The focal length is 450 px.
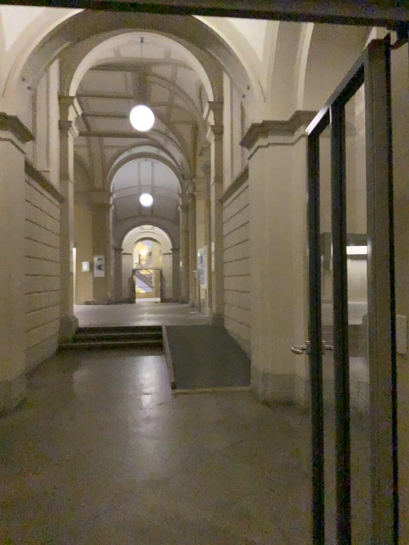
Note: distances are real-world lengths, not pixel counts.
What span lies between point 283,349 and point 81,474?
96.5 inches

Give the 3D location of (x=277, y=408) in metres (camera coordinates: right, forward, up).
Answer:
(0.76, 4.72, -1.47)

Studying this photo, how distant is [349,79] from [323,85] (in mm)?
3339

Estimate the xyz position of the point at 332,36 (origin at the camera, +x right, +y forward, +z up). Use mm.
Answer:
(1313, 4641, 2351)

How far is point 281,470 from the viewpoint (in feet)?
10.5

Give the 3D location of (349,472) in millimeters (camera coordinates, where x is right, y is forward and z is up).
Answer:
(551, 1720, -779)

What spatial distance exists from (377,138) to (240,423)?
11.2ft

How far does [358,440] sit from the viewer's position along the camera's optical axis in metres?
1.64

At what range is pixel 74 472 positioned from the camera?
3.21 m

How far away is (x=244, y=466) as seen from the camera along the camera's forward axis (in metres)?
3.29

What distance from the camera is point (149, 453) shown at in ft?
11.6

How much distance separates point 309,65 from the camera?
471 centimetres

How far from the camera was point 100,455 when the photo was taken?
11.5ft

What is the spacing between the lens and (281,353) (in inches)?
192

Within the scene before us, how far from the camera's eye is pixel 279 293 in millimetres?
4887

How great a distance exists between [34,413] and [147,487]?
2140 mm
